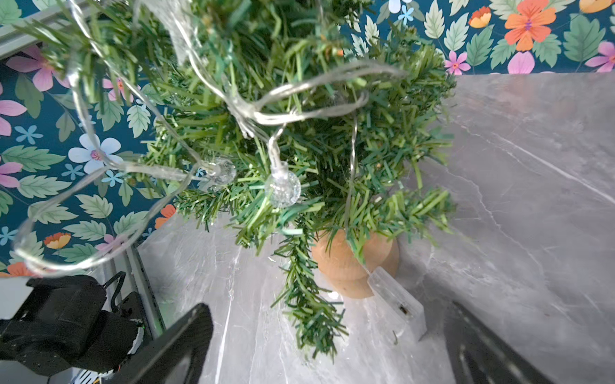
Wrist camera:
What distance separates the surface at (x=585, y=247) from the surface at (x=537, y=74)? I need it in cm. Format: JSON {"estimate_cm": 34.5}
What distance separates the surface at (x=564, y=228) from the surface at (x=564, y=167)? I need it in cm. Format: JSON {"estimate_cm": 9.1}
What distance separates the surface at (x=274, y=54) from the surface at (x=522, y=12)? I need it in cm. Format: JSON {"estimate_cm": 54.2}
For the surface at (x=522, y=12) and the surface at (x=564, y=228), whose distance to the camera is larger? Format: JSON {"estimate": "surface at (x=522, y=12)"}
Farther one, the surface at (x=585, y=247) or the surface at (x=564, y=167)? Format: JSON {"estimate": "surface at (x=564, y=167)"}
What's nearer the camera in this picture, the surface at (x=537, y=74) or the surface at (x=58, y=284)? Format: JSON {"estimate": "surface at (x=58, y=284)"}
